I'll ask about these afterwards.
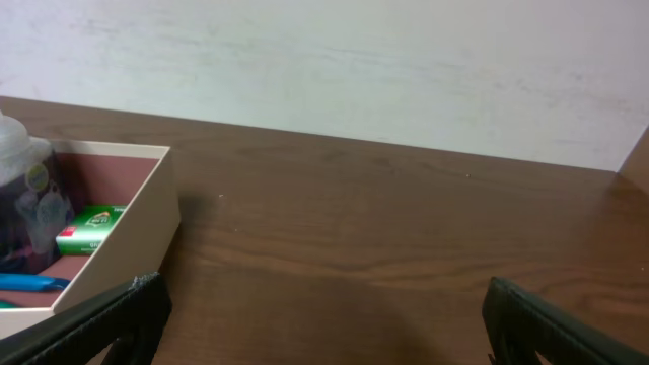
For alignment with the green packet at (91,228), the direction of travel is left.
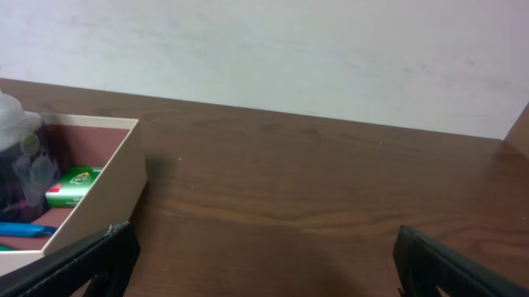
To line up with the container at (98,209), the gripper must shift left.
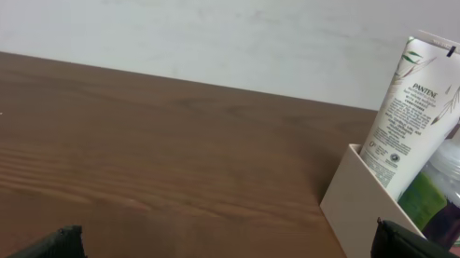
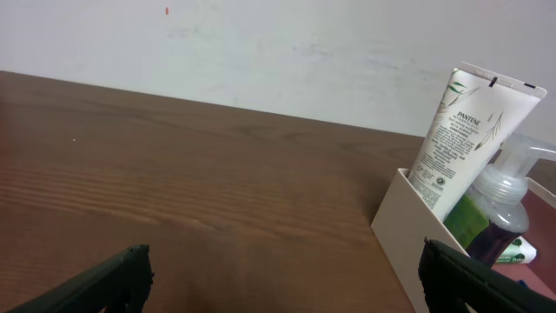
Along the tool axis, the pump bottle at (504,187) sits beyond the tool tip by 148 mm.
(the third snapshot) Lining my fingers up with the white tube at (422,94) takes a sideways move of 169 mm to the right.
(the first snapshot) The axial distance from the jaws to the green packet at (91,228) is 184 mm.
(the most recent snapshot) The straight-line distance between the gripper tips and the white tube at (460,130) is 238 mm.
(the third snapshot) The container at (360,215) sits 284 mm from the camera.
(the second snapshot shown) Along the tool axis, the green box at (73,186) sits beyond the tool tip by 184 mm.
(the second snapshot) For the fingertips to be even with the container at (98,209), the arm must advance 115 mm.
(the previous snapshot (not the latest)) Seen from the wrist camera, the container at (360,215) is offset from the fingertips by 132 mm to the right.
